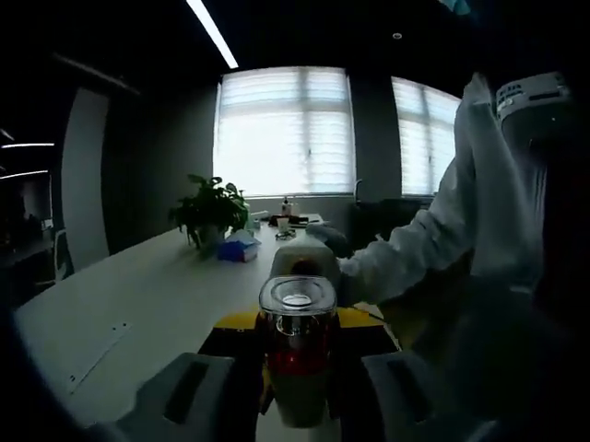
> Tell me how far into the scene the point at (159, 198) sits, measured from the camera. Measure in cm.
209.3 cm.
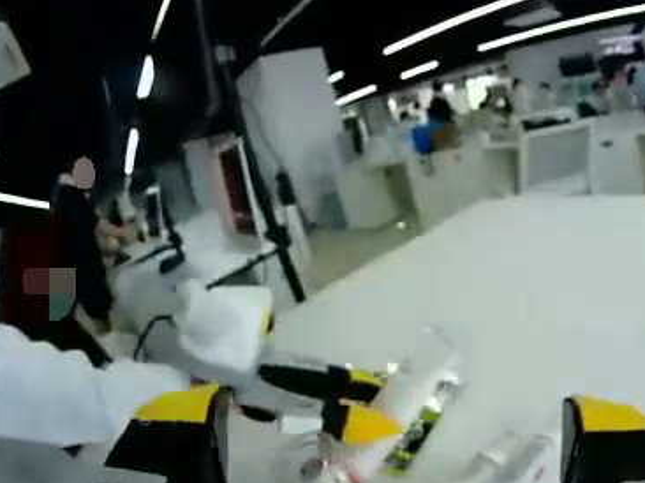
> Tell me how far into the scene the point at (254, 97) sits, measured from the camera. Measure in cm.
437.4 cm.
